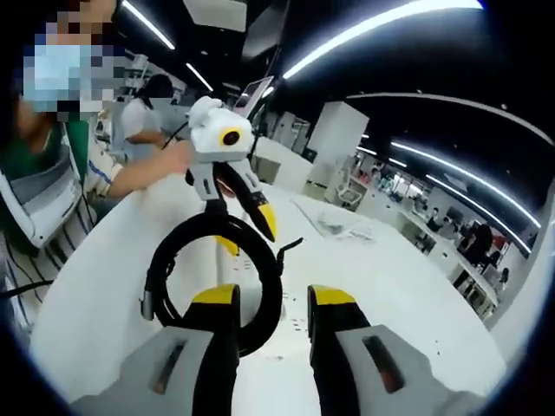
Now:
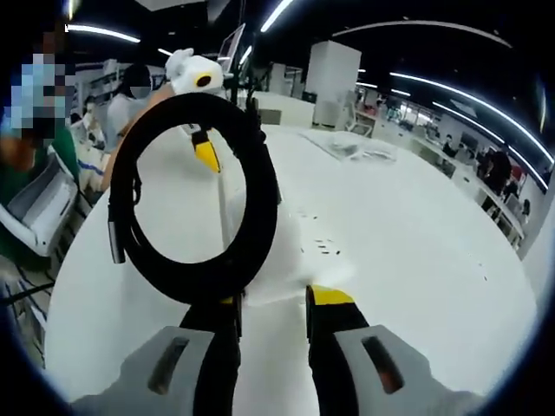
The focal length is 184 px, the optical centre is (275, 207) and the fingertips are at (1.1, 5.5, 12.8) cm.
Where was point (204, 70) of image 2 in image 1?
[232, 125]
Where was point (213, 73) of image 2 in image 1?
[242, 130]
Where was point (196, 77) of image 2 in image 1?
[222, 132]
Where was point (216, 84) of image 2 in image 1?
[243, 147]
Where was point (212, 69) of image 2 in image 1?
[241, 126]
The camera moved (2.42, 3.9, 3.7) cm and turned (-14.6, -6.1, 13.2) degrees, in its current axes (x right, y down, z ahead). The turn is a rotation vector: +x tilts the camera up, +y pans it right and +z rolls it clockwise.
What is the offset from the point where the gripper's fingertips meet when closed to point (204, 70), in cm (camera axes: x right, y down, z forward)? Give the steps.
Match in image 1: (232, 125)
Lens distortion: too large to triangulate
Depth by eye ≈ 18.3 cm
Right of the camera ≈ -9.7 cm
Down from the camera ≈ -18.6 cm
Offset = (right, down, depth) − fingertips = (-9.7, -18.6, 18.3) − (1.1, 5.5, 12.8) = (-10.8, -24.1, 5.5) cm
Between the fingers? no
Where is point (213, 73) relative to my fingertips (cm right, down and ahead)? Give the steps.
Match in image 1: (242, 130)
Lens distortion: too large to triangulate
Depth by eye ≈ 19.1 cm
Right of the camera ≈ -8.5 cm
Down from the camera ≈ -18.4 cm
Offset = (right, down, depth) − fingertips = (-8.5, -18.4, 19.1) − (1.1, 5.5, 12.8) = (-9.6, -23.9, 6.3) cm
Between the fingers? no
